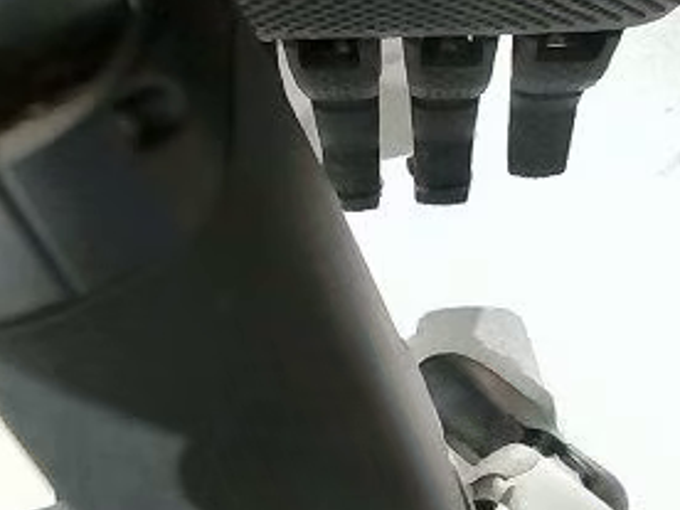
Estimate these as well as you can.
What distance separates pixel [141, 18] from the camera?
~5.4cm
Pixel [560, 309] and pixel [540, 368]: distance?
~5.5cm
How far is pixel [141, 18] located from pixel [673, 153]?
~67.1cm
